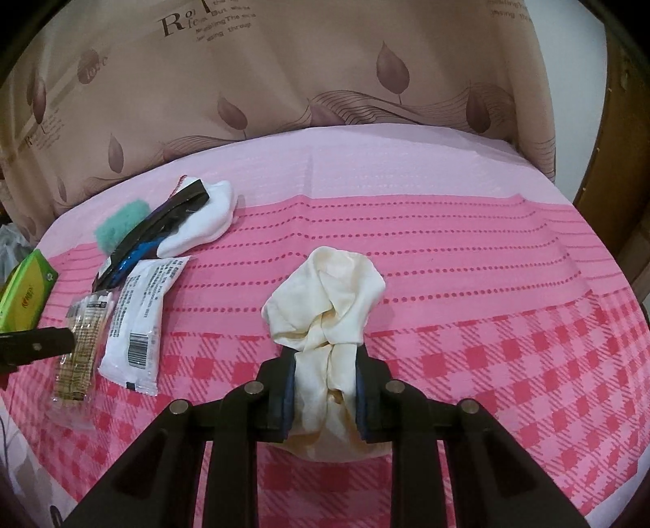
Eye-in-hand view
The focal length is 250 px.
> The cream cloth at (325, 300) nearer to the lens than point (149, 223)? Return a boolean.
True
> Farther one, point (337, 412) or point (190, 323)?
Point (190, 323)
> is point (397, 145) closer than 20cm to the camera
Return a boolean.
False
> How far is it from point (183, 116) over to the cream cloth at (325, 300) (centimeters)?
42.5cm
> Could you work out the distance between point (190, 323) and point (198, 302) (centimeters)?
1.7cm
